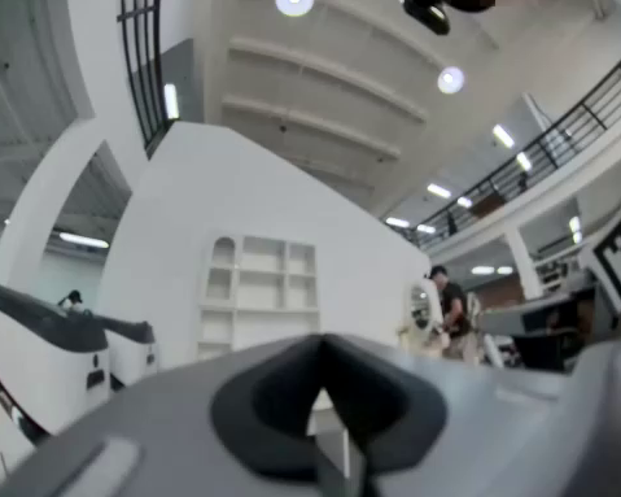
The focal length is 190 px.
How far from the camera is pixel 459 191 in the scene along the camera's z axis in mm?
6334

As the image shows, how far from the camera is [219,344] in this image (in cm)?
147.1

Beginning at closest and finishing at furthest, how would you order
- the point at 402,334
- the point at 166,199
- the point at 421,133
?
the point at 166,199
the point at 402,334
the point at 421,133

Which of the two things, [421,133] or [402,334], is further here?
[421,133]

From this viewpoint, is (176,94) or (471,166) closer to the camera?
(176,94)

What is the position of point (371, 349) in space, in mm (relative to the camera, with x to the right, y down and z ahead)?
(32, 55, 96)

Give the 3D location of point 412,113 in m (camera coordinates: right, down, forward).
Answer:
(2.933, -3.876, 4.466)

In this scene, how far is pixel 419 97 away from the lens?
162.24 inches

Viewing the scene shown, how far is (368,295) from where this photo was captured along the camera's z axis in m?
2.126

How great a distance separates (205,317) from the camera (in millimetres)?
1509

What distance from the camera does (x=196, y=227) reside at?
175.0 cm

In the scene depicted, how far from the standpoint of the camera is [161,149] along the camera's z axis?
192.0 cm

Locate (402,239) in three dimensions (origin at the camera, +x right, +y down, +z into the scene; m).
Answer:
(1.364, -0.126, 2.716)

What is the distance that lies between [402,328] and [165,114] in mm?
4129

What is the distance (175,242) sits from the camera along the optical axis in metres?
1.630

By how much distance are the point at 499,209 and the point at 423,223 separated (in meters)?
2.674

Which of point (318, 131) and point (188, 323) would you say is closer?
point (188, 323)

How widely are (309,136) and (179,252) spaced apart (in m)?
5.025

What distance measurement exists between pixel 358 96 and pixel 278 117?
2.240 meters

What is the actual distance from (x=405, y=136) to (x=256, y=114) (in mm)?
4595

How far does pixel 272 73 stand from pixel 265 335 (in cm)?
543.0

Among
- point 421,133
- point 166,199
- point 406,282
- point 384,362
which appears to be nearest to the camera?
point 384,362

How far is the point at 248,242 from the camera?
177.4 cm
